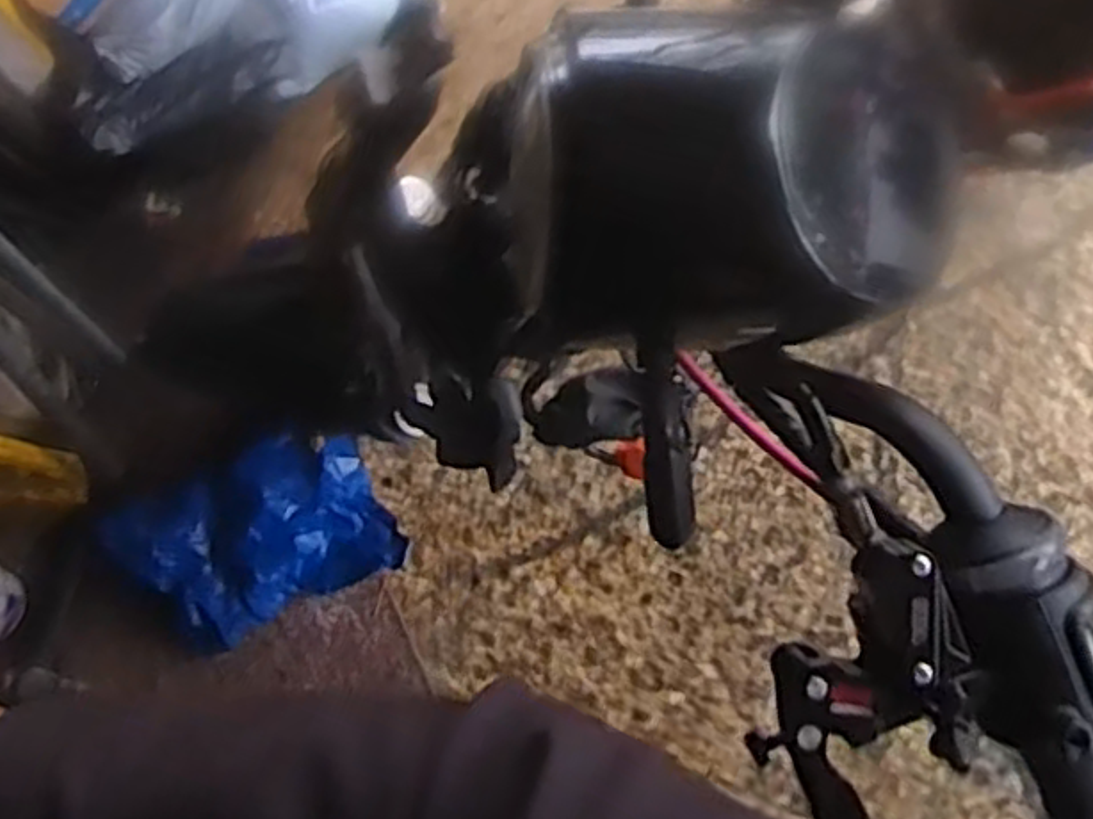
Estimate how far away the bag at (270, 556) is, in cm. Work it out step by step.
Edge pixels: (110, 564), (357, 445)
True size ~ 36.2 cm
Size in the image = sqrt((357 - 110)**2 + (564 - 445)**2) = 274 px
Focal length ~ 1040 px
Depth = focal length * true size / size in the image = 1040 * 36.2 / 274 = 137.4 cm
